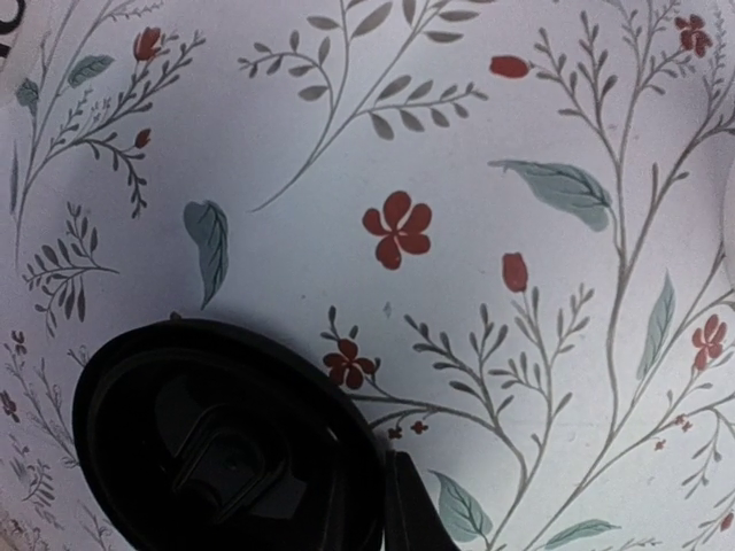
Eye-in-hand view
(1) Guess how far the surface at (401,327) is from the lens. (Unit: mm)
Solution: Estimated at 93 mm.
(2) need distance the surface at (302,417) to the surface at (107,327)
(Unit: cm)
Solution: They're about 7.2 cm apart.
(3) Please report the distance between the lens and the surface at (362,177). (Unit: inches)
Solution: It's about 3.5 in away.
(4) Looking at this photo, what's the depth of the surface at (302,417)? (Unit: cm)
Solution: Maybe 9.1 cm.
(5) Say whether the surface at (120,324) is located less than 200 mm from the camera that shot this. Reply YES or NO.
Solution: YES
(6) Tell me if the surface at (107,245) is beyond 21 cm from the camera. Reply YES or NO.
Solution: NO
